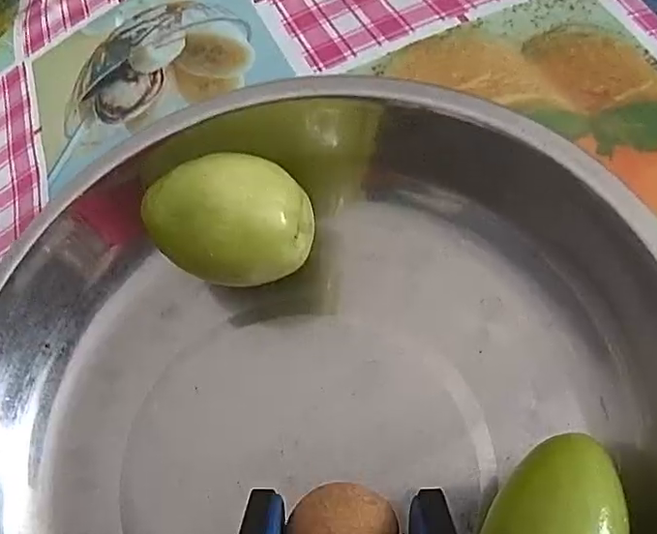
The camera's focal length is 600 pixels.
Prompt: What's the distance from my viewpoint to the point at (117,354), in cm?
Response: 18.7 centimetres

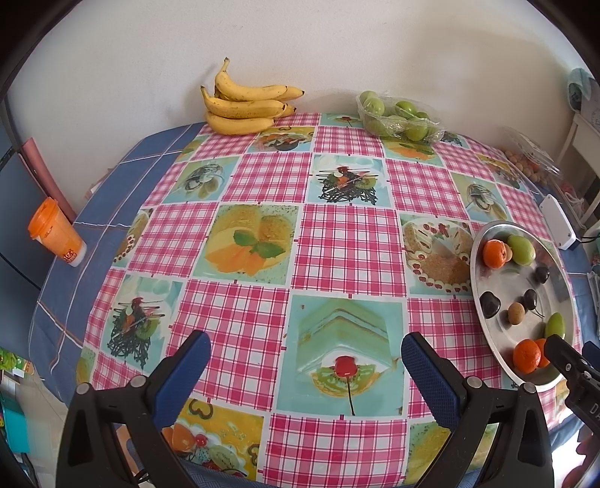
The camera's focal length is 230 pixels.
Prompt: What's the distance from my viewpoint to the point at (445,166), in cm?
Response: 33.2 centimetres

